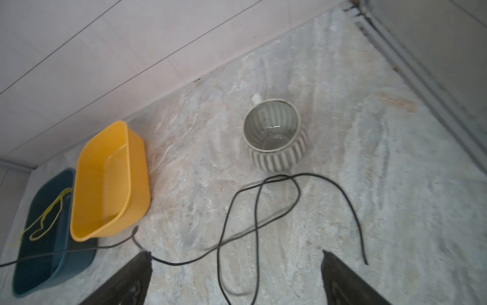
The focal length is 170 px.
- How is the striped mug positioned relative to the camera? Give its x, y, z in mm, where the axes are x right, y down, z forward.
= (47, -61, 284)
